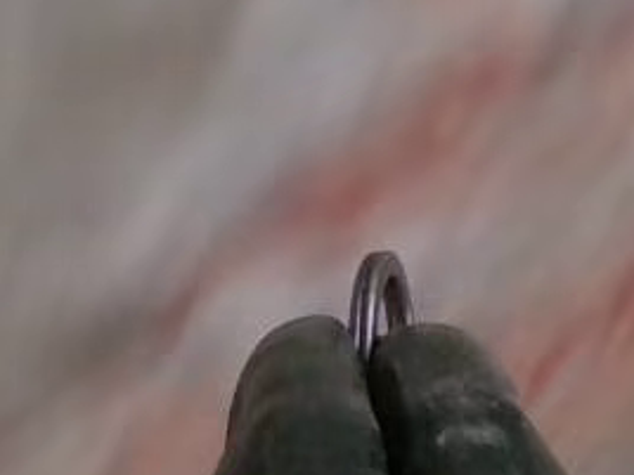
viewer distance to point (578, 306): 323 mm.
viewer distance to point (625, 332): 357 mm.
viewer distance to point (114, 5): 150 mm.
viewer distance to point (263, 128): 188 mm.
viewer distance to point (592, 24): 221 mm.
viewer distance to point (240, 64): 174 mm.
